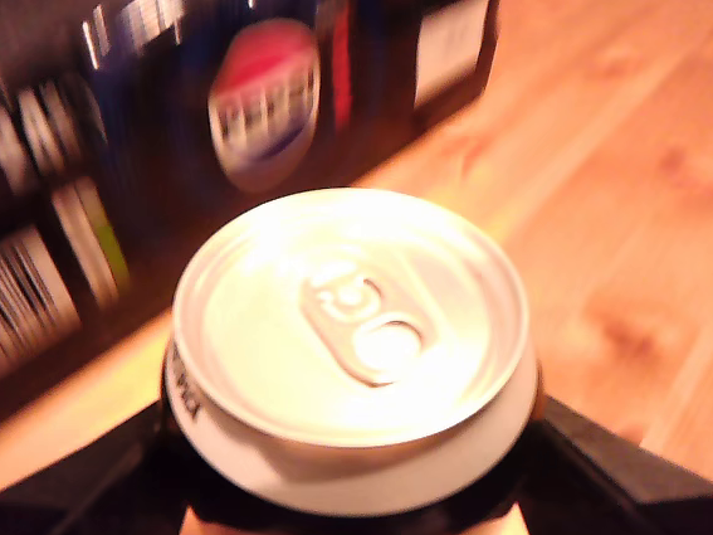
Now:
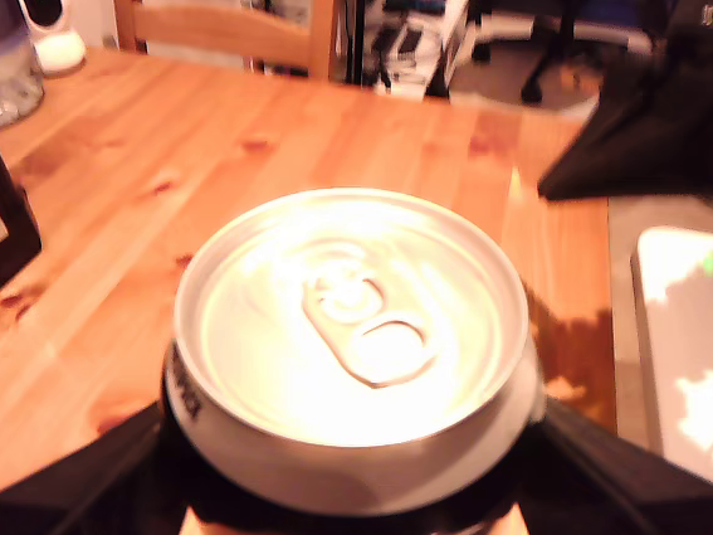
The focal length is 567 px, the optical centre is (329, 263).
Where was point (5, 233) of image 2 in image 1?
[475, 63]
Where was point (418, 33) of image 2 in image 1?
out of view
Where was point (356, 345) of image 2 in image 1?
moved
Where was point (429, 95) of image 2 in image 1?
out of view
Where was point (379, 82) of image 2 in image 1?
out of view
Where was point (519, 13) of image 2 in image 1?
out of view
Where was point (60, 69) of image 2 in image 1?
out of view
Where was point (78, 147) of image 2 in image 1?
[502, 4]
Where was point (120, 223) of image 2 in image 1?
[573, 92]
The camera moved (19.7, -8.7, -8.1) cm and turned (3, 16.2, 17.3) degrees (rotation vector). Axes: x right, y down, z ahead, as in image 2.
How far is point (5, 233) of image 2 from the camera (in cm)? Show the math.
Same point in image 1: (475, 63)
Lens distortion: small
Corrected for the turn = (475, 63) rotated by (-3, -16.2, -17.3) degrees = (254, 89)
Disparity in x = 254 - 5 = 249 px
Pixels from centre = 254 - 329 = -75 px
Depth = (focal length * move right - pixels from centre * move ahead) / disparity = (567 * 19.7 - (-75) * (-8.1)) / 249 = (11169.9 - 607.5) / 249 = 10562.4 / 249 = 42.4 cm
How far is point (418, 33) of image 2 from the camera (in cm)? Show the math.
Same point in image 1: out of view, so can't triangulate
Estimated depth ~ 165.2 cm
